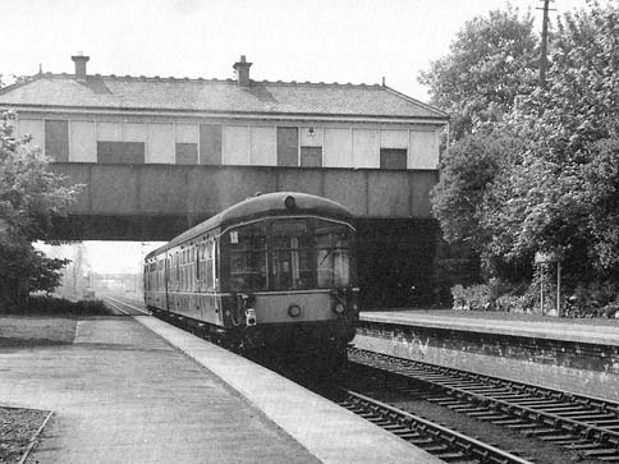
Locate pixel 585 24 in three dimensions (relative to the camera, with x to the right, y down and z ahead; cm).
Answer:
(843, -634, 2671)

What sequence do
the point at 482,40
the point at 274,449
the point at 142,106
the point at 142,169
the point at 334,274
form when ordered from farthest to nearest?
1. the point at 482,40
2. the point at 142,106
3. the point at 142,169
4. the point at 334,274
5. the point at 274,449

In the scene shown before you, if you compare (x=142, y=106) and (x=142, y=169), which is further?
(x=142, y=106)

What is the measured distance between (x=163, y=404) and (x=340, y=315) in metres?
5.14

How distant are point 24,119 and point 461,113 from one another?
2132 centimetres

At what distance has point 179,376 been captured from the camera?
1271 centimetres

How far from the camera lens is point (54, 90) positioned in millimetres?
37404

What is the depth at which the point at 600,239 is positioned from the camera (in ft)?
70.3

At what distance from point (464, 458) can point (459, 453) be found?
0.70 feet

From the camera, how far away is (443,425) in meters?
11.0

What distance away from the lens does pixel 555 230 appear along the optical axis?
2243 centimetres

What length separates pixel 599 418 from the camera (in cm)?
1113

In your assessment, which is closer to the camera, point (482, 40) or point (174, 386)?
point (174, 386)

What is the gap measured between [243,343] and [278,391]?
4177 millimetres

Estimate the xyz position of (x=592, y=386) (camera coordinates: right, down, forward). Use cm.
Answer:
(438, 240, 1350)

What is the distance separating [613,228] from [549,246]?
2.10 m

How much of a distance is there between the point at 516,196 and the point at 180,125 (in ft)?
53.2

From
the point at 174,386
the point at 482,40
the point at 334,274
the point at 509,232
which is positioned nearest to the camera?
the point at 174,386

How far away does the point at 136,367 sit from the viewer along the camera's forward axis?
45.6ft

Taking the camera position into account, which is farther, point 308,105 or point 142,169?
point 308,105

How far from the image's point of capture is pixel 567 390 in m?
14.1

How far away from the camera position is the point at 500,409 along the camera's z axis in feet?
39.6

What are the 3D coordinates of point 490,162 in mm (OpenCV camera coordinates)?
(5678, -2168, 27514)
